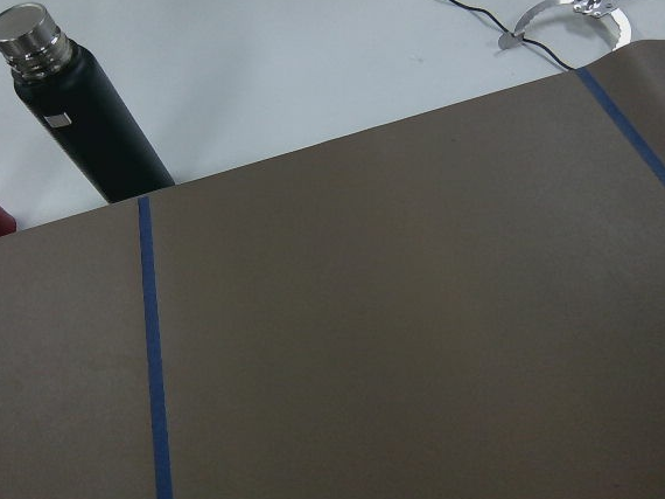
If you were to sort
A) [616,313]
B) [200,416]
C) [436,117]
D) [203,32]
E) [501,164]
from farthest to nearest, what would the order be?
1. [203,32]
2. [436,117]
3. [501,164]
4. [200,416]
5. [616,313]

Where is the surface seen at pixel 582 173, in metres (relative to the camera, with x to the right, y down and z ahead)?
(0.171, -0.052, 0.368)

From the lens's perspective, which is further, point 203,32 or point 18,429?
point 203,32

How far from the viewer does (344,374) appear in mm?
337

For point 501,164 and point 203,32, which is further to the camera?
point 203,32

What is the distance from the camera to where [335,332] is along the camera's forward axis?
0.351 m

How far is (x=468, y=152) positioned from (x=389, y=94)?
0.143 metres

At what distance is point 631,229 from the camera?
343mm

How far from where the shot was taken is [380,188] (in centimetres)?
39.3

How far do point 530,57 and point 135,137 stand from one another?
0.355 m

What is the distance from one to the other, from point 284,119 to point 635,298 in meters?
0.335

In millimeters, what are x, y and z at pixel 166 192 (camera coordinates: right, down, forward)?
(-130, -45, 431)

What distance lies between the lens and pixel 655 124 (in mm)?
374

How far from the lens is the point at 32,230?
1.439ft

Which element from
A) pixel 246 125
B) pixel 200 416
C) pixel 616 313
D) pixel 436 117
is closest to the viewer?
pixel 616 313

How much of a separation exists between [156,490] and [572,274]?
288 mm

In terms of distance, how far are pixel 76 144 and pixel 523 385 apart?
361 millimetres

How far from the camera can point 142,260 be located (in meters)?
0.405

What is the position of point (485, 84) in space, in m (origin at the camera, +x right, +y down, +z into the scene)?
(0.140, -0.150, 0.492)

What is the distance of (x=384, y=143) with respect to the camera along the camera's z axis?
1.346 ft

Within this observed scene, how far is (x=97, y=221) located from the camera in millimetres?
430

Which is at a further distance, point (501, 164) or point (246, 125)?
point (246, 125)

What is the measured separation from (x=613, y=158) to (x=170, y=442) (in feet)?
1.139
